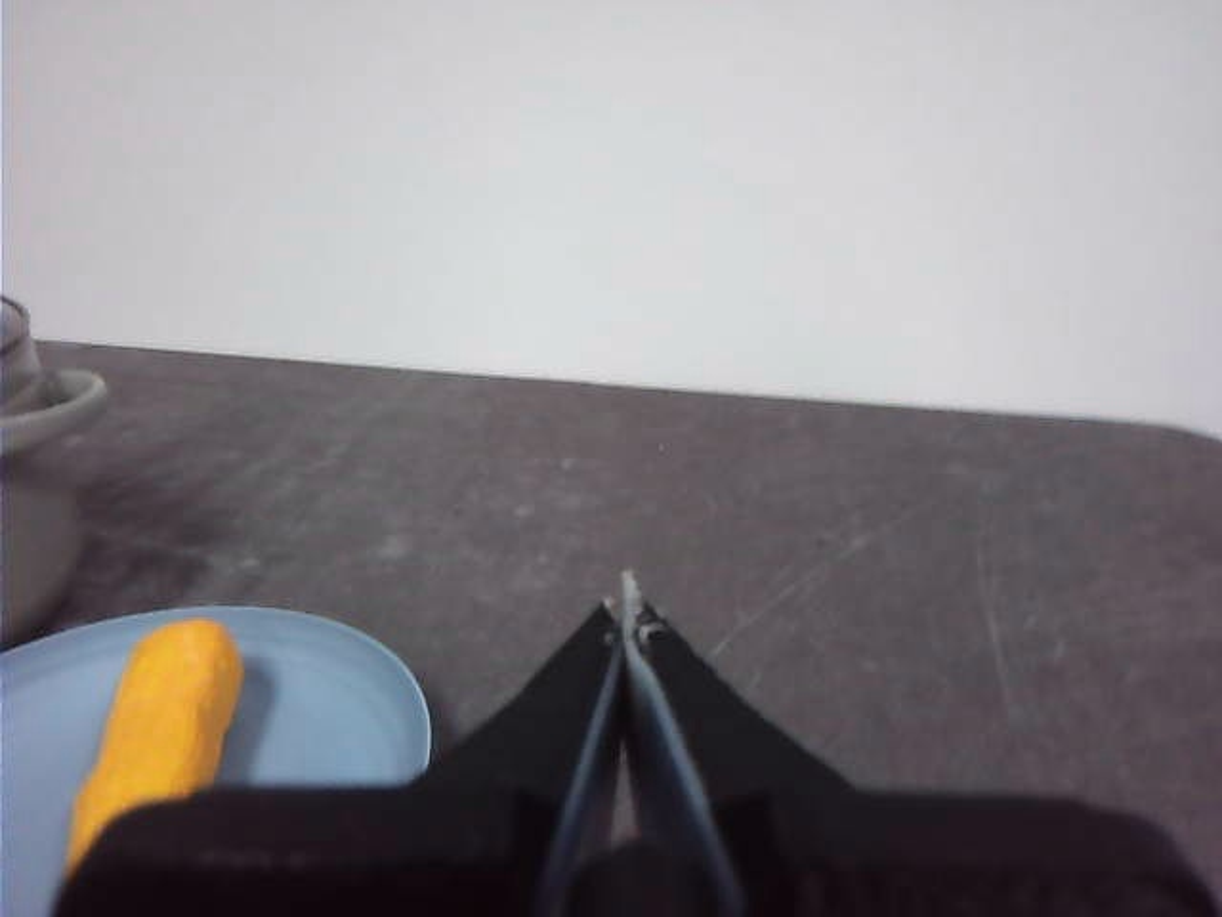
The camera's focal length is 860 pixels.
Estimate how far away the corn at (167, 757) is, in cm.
29.2
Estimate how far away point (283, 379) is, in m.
0.754
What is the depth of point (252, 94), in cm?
71.1
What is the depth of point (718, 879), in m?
0.072
